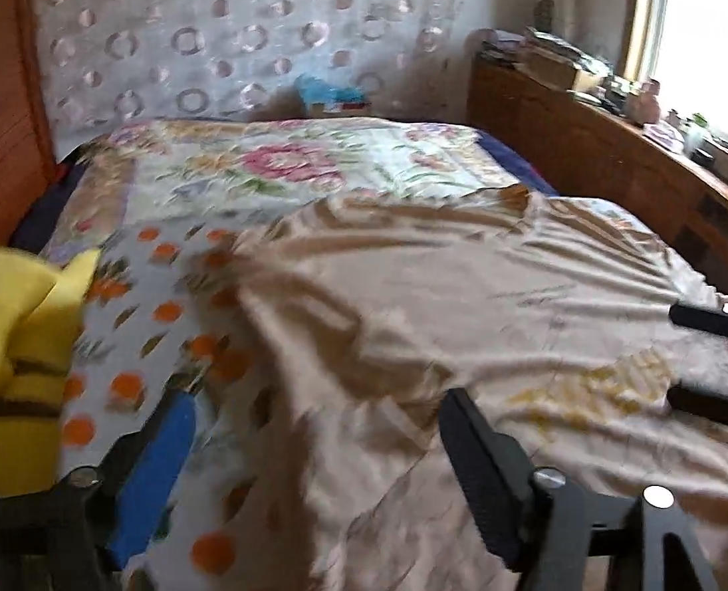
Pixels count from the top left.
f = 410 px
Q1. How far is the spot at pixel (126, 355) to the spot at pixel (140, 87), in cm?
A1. 177.0 cm

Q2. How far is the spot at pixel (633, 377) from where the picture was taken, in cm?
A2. 25.2 cm

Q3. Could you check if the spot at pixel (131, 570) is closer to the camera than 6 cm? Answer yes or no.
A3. No

